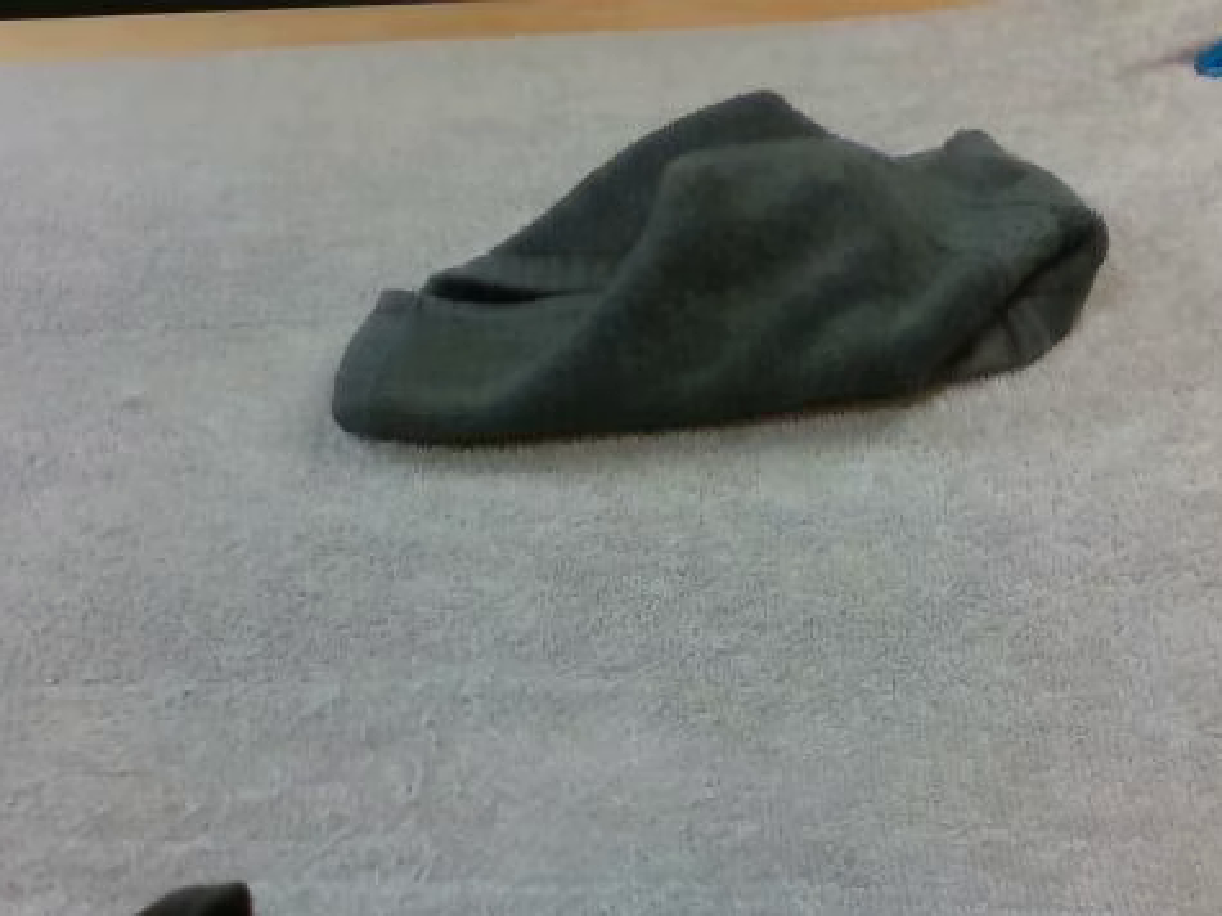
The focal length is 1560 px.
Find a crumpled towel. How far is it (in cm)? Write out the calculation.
Pixel: (719, 271)
Edges: (370, 312), (1091, 209)
Size in the image = √((1091 − 370)² + (312 − 209)²) = 728 px
Real size ≈ 25.0 cm
Distance from the camera = focal length × real size / size in the image = 1560 × 25.0 / 728 = 53.6 cm
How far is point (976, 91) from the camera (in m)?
0.637
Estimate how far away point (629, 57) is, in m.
0.681
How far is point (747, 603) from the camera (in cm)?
46.5
